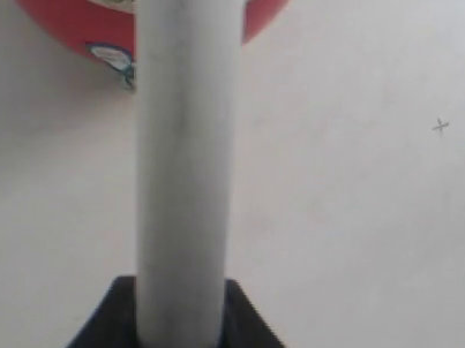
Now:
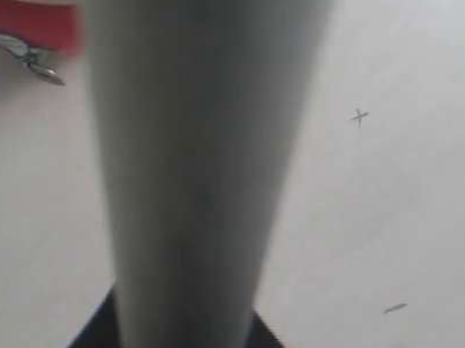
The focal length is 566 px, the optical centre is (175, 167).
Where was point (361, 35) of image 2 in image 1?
[440, 48]
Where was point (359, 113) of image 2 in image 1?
[440, 123]
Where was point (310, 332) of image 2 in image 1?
[394, 346]
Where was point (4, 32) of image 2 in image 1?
[108, 45]
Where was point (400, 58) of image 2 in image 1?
out of view
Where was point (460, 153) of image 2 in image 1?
out of view
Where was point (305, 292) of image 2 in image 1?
[387, 304]
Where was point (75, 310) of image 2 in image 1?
hidden
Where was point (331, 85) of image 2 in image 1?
[411, 98]
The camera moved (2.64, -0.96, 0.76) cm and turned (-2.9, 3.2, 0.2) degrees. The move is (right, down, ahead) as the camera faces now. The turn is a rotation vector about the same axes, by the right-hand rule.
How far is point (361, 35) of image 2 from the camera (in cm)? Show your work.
Match in image 1: (440, 48)
Lens distortion: small
With the camera's turn undone = (440, 48) rotated by (2.9, -3.2, -0.2) degrees = (405, 20)
Parallax in x = 405 − 361 = 44 px
Pixels from centre = 405 − 175 = 230 px
Depth = (focal length × move right − pixels from centre × move ahead) / parallax = (566 × 2.64 − 230 × 0.76) / 44 = (1494.24 − 174.8) / 44 = 1319.44 / 44 = 30.0 cm
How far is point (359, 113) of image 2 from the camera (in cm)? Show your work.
Match in image 1: (440, 123)
Lens distortion: small
With the camera's turn undone = (440, 123) rotated by (2.9, -3.2, -0.2) degrees = (403, 95)
Parallax in x = 403 − 359 = 44 px
Pixels from centre = 403 − 175 = 228 px
Depth = (focal length × move right − pixels from centre × move ahead) / parallax = (566 × 2.64 − 228 × 0.76) / 44 = (1494.24 − 173.28) / 44 = 1320.96 / 44 = 30.0 cm
